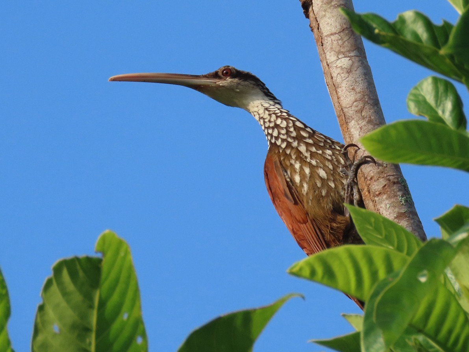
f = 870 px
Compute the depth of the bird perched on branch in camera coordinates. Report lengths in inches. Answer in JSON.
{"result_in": 20.9}
